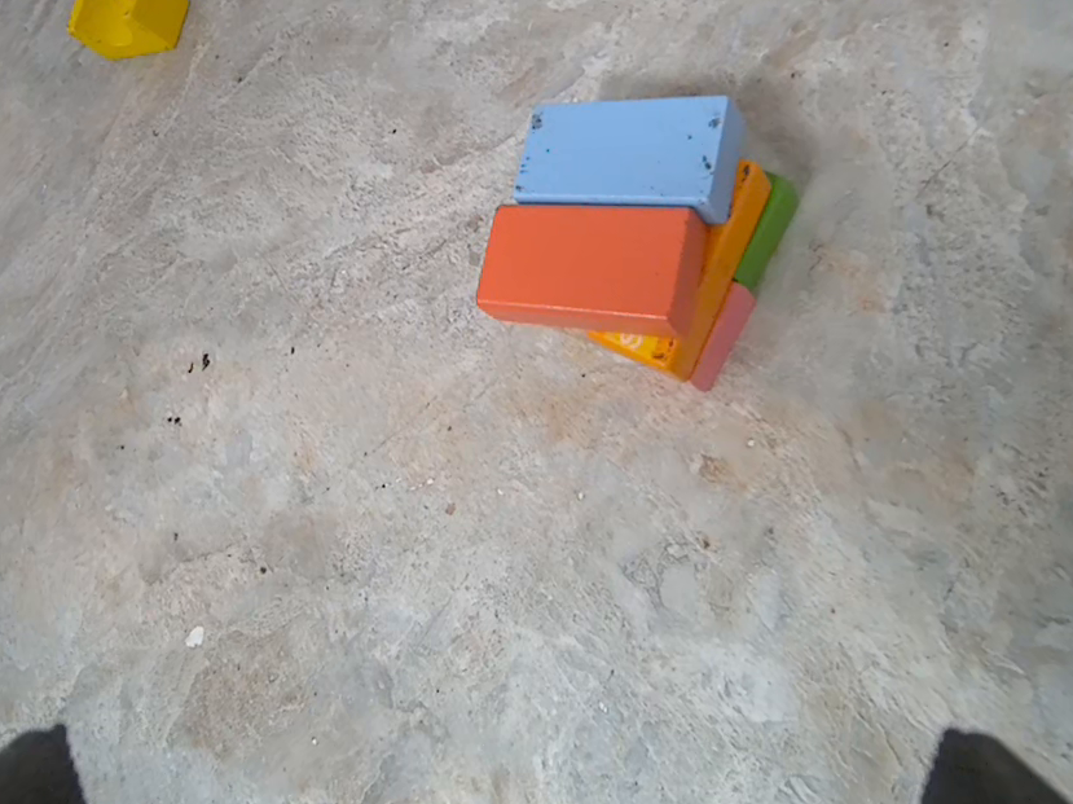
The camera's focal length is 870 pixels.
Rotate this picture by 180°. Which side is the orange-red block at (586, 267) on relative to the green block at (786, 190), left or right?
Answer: right
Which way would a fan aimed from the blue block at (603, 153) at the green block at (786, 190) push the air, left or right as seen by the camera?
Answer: right
